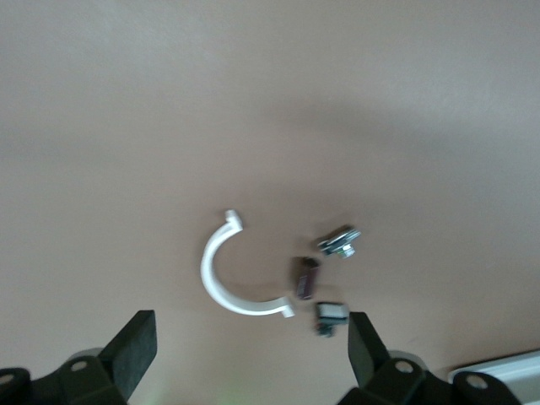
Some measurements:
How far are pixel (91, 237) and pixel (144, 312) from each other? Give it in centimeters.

34.7 centimeters.

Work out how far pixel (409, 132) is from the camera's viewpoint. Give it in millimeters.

445 millimeters.

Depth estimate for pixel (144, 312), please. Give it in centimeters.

17.9 centimeters.

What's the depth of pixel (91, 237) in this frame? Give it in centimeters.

46.9 centimeters.

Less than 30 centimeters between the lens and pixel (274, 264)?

No.

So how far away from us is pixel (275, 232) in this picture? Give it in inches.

19.1 inches.

